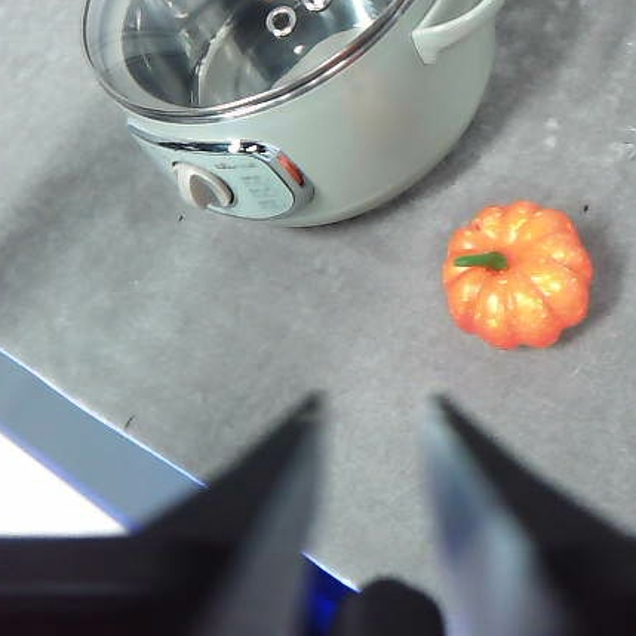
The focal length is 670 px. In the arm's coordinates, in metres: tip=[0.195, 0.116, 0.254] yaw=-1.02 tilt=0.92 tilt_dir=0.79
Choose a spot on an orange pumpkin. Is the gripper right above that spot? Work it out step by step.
Orange pumpkin: at (518, 269)
Going straight down, the gripper lands at: (515, 560)
Offset right in the picture ~ 0.021 m
Offset up in the picture ~ 0.135 m
Picture right, in the arm's axes = (cos(yaw), sin(yaw)) = (cos(-1.02), sin(-1.02)) = (0.523, -0.852)
Picture up, in the arm's axes = (-sin(yaw), cos(yaw)) = (0.852, 0.523)
Move = offset right * picture right + offset up * picture up = 0.021 * (0.523, -0.852) + 0.135 * (0.852, 0.523) = (0.126, 0.053) m
Goal = tip + move = (0.195, 0.116) + (0.126, 0.053) = (0.321, 0.169) m
Distance to move = sqrt(0.126**2 + 0.053**2) = 0.137 m
Lined up (within 0.02 m)? 0.137 >= 0.02, so no
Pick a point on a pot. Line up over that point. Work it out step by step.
Pot: at (273, 14)
Going straight down, the gripper lands at: (515, 560)
Offset right in the picture ~ -0.139 m
Offset up in the picture ~ 0.381 m
Picture right, in the arm's axes = (cos(yaw), sin(yaw)) = (cos(-1.02), sin(-1.02)) = (0.523, -0.852)
Picture up, in the arm's axes = (-sin(yaw), cos(yaw)) = (0.852, 0.523)
Move = offset right * picture right + offset up * picture up = -0.139 * (0.523, -0.852) + 0.381 * (0.852, 0.523) = (0.252, 0.318) m
Goal = tip + move = (0.195, 0.116) + (0.252, 0.318) = (0.447, 0.434) m
Distance to move = sqrt(0.252**2 + 0.318**2) = 0.406 m
Already lined up (within 0.02 m)? 0.406 >= 0.02, so no
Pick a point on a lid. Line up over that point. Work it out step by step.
Lid: at (214, 20)
Going straight down, the gripper lands at: (515, 560)
Offset right in the picture ~ -0.180 m
Offset up in the picture ~ 0.370 m
Picture right, in the arm's axes = (cos(yaw), sin(yaw)) = (cos(-1.02), sin(-1.02)) = (0.523, -0.852)
Picture up, in the arm's axes = (-sin(yaw), cos(yaw)) = (0.852, 0.523)
Move = offset right * picture right + offset up * picture up = -0.180 * (0.523, -0.852) + 0.370 * (0.852, 0.523) = (0.221, 0.347) m
Goal = tip + move = (0.195, 0.116) + (0.221, 0.347) = (0.416, 0.463) m
Distance to move = sqrt(0.221**2 + 0.347**2) = 0.411 m
Already lined up (within 0.02 m)? 0.411 >= 0.02, so no
